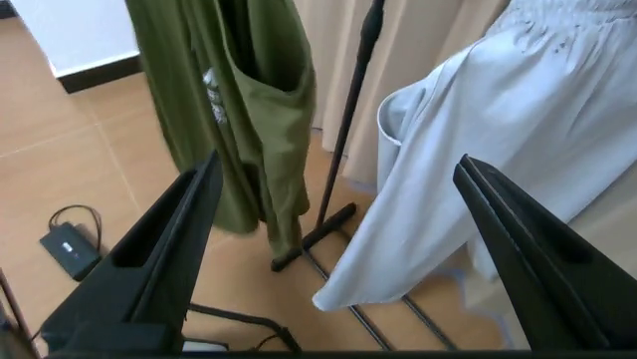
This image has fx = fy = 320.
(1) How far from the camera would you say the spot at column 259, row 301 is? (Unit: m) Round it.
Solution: Roughly 1.03 meters from the viewpoint.
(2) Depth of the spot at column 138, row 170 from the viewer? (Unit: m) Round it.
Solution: The camera is 1.29 meters from the spot at column 138, row 170.
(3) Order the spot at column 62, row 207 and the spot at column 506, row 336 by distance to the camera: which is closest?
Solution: Closer: the spot at column 506, row 336
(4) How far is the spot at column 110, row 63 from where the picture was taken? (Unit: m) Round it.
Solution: It's about 1.54 meters away.
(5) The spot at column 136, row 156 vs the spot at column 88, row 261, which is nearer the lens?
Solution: Should be the spot at column 88, row 261.
